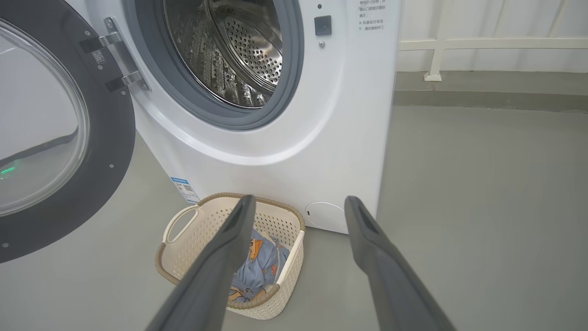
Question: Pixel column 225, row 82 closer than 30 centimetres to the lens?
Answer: No

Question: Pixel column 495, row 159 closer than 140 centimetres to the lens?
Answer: Yes

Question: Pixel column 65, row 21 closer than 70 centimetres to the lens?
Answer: Yes

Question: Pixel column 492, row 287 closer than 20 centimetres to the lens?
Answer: No

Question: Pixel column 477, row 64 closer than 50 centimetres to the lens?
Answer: No

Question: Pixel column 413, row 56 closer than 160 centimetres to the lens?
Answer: Yes

